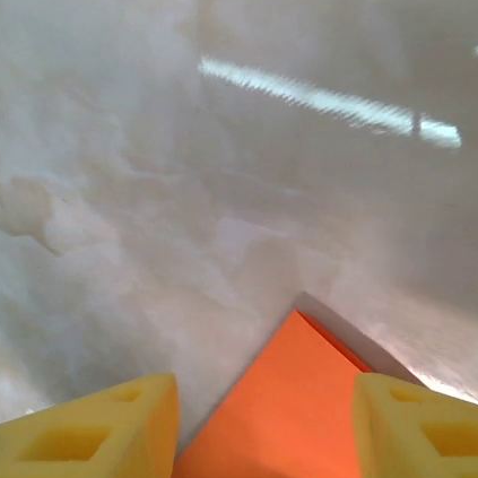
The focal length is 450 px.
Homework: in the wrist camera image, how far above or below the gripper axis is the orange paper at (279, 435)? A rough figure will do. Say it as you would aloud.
five centimetres down

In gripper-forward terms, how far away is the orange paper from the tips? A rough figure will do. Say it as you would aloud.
three centimetres

